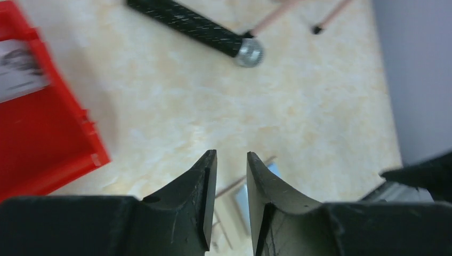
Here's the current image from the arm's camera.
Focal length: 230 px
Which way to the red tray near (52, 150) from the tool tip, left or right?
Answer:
left
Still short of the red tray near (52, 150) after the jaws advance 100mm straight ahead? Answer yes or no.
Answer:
No.
